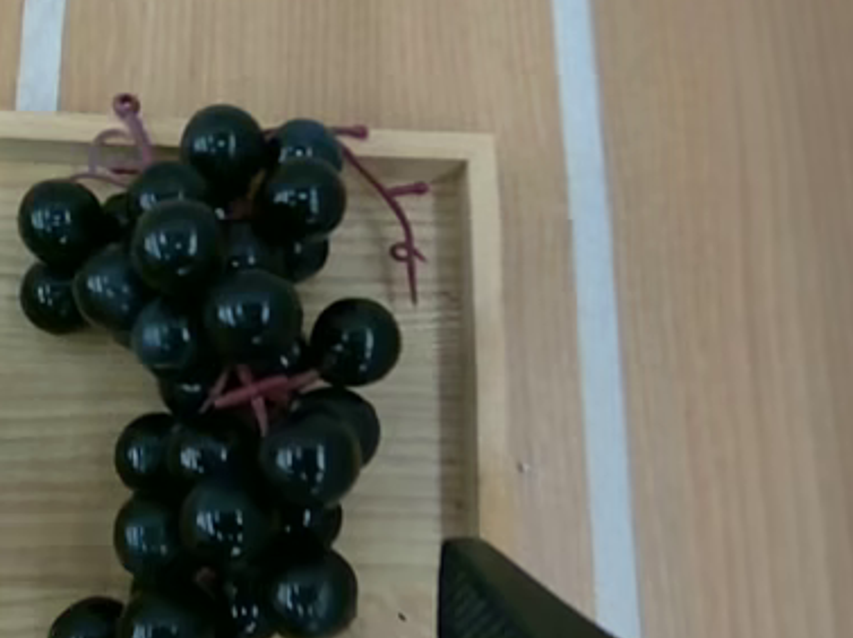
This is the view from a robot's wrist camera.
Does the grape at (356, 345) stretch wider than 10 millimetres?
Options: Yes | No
Yes
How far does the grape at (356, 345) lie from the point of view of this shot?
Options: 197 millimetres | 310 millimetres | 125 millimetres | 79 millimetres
197 millimetres
